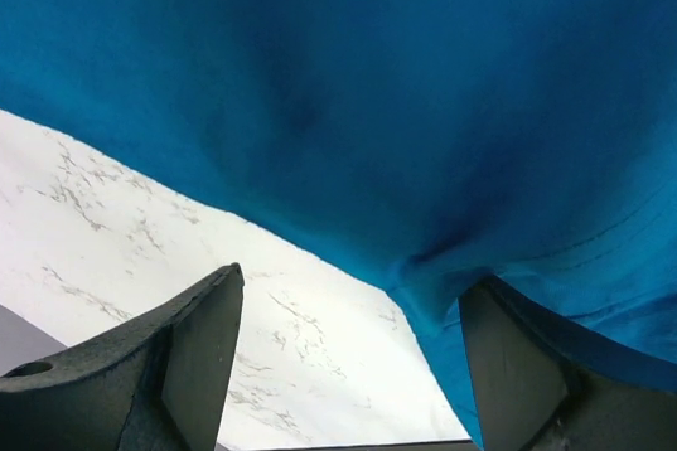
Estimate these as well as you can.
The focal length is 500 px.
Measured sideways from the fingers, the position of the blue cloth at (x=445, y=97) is 2 centimeters right.
